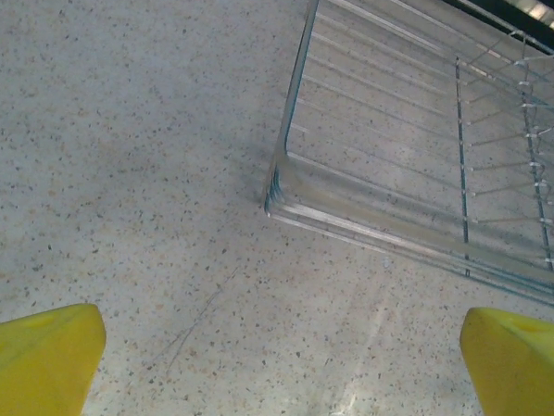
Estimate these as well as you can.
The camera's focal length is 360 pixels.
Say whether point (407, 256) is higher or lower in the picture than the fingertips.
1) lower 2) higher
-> 2
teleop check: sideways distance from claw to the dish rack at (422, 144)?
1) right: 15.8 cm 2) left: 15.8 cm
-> 1
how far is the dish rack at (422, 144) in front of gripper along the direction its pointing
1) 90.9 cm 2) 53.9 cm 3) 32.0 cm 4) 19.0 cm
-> 3
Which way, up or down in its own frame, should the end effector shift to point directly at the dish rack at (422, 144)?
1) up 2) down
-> 2
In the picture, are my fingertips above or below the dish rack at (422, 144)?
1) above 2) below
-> 2
